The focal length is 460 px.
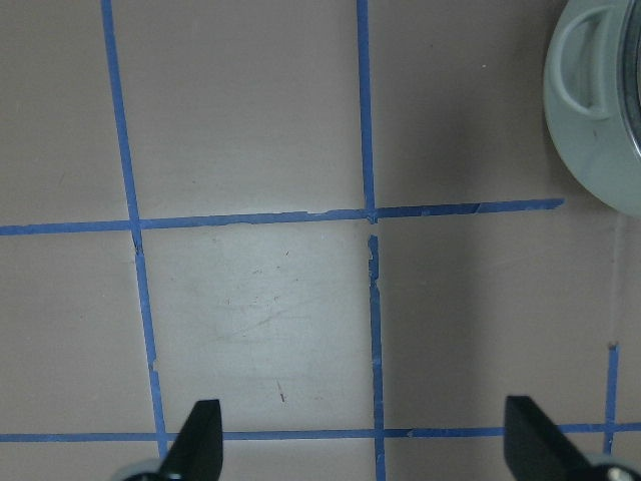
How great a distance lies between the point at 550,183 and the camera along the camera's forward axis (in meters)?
0.44

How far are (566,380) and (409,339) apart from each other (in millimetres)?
169

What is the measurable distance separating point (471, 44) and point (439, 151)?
100mm

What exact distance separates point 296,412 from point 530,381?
0.814 ft

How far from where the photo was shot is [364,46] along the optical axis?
430 millimetres

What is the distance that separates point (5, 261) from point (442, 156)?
464 mm

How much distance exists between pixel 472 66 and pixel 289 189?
206 mm

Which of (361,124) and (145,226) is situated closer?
(361,124)

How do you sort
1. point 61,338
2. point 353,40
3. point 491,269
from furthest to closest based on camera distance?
point 61,338 → point 491,269 → point 353,40

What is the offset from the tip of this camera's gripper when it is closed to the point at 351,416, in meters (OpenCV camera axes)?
(0.016, 0.132, 0.339)

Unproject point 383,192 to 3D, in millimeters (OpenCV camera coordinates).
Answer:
(57, -46, 454)

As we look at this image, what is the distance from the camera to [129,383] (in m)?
0.51

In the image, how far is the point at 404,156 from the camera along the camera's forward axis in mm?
447

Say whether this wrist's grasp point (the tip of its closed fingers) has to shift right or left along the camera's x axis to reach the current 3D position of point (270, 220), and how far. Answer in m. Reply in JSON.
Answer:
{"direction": "left", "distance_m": 0.066}

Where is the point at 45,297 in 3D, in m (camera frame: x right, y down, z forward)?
(-0.298, 0.061, 0.494)

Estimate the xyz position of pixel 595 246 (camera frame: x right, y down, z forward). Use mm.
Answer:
(265, 6, 452)

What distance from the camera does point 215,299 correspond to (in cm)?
48.3

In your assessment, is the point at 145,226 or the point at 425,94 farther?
the point at 145,226

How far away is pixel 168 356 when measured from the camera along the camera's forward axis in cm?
49.8

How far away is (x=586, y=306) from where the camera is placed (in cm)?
46.4

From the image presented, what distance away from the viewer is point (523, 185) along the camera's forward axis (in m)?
0.45

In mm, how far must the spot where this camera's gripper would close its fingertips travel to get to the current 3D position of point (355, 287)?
313

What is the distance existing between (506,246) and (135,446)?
458mm

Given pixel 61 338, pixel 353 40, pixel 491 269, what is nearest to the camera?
pixel 353 40

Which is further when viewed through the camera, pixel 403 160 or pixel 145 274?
pixel 145 274

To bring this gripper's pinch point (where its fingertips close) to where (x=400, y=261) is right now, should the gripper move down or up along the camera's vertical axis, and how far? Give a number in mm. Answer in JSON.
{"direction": "up", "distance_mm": 37}

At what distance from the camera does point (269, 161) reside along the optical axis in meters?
0.45
